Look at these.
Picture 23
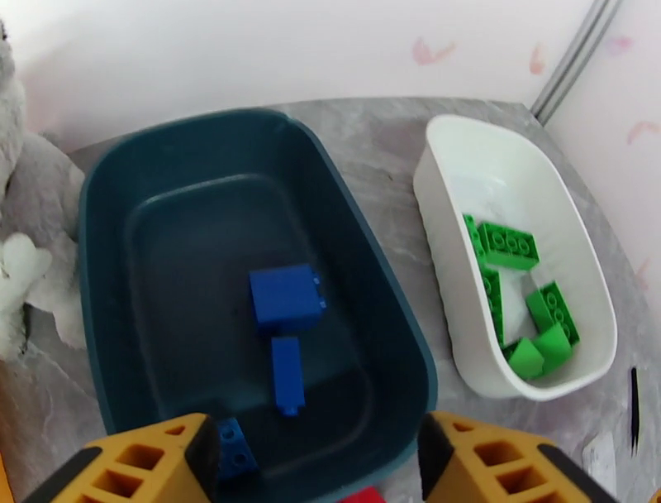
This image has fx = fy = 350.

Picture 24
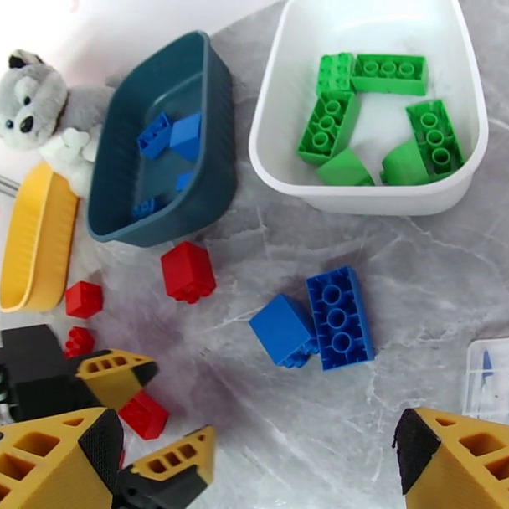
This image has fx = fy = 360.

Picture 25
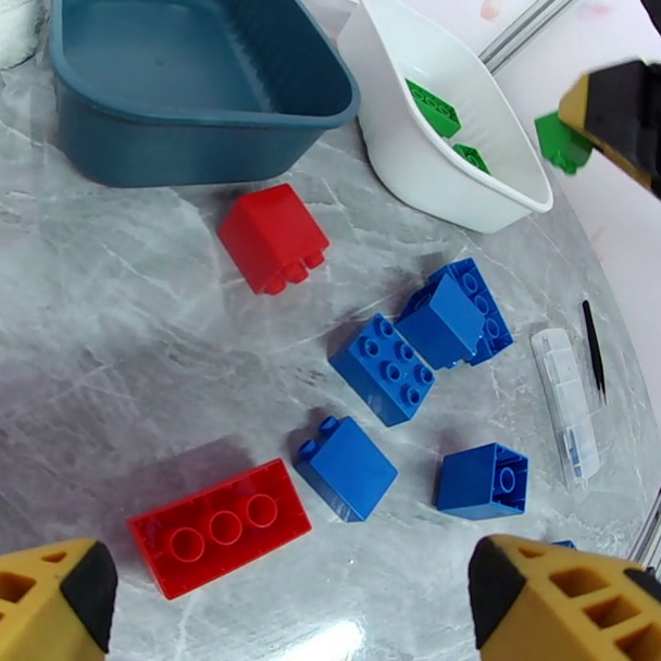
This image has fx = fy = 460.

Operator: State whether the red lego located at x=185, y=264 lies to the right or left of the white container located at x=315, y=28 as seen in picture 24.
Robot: left
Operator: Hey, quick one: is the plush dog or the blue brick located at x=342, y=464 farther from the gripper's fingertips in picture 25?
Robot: plush dog
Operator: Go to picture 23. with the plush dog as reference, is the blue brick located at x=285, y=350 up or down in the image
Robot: down
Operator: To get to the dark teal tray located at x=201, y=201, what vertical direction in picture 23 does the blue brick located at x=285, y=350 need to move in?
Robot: up
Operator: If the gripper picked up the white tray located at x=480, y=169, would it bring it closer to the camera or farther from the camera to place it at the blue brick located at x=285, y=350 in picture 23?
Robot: closer
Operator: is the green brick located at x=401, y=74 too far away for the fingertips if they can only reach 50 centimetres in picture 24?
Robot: No.
